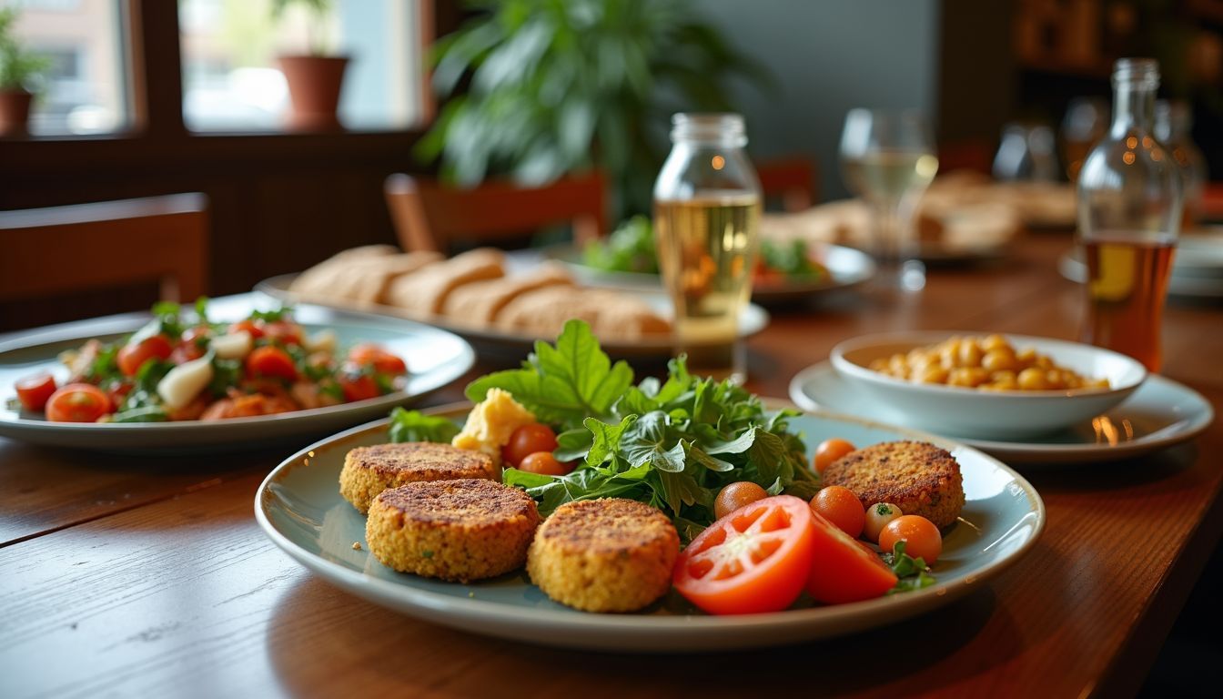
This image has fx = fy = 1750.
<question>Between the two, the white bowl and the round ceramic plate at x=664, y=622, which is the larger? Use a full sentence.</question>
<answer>Between the white bowl and the round ceramic plate at x=664, y=622, the physically larger object is the round ceramic plate.</answer>
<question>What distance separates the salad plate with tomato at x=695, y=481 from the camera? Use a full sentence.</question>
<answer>In camera coordinates, the salad plate with tomato at x=695, y=481 has a depth of 703 mm.</answer>
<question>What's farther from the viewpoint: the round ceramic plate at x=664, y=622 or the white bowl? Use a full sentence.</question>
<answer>Of the round ceramic plate at x=664, y=622 and the white bowl, the one sitting further away is the white bowl.</answer>
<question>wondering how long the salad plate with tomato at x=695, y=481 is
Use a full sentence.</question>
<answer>The longest measurement of the salad plate with tomato at x=695, y=481 is around 307 mm.</answer>
